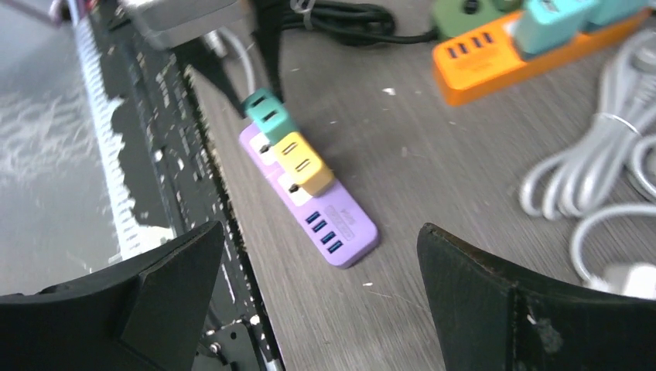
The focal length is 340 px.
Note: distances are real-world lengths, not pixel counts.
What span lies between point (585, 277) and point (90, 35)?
0.618 metres

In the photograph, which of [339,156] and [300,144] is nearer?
[300,144]

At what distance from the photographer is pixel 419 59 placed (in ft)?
1.073

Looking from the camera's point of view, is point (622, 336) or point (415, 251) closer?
point (622, 336)

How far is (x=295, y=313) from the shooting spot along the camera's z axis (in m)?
0.300

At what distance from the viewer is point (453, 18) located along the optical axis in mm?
296

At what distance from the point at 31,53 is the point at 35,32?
0.035 meters

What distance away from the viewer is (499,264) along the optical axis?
94mm

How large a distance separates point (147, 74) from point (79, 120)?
10.7 cm

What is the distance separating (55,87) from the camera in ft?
1.467

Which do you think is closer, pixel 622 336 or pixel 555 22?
pixel 622 336

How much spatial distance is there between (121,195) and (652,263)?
490mm

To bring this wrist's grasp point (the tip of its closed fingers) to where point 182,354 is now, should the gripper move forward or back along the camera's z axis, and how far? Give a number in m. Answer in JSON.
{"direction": "back", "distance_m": 0.040}

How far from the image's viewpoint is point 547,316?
0.207ft

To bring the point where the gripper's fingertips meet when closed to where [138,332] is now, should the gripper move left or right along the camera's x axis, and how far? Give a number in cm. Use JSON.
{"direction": "left", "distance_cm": 4.4}

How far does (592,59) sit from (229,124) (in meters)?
0.348

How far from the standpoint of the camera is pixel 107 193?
1.251 feet

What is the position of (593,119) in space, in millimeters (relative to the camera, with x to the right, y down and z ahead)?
(224, -58, 275)

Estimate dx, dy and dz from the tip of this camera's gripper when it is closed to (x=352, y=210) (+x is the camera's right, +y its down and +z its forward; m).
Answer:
(0.027, -0.001, 0.128)

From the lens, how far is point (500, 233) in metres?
0.273

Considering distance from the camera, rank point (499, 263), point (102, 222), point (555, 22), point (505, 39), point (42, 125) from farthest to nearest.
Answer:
point (42, 125) → point (102, 222) → point (505, 39) → point (555, 22) → point (499, 263)

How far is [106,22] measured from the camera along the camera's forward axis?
0.449m

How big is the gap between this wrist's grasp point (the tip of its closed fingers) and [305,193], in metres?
0.142

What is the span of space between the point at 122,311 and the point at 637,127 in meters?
0.334

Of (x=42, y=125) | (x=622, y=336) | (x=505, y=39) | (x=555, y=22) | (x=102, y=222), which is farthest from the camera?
(x=42, y=125)

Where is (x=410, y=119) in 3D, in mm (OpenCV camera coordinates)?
(82, -66, 315)

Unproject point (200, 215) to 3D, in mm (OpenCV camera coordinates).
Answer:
(-128, 27, 347)
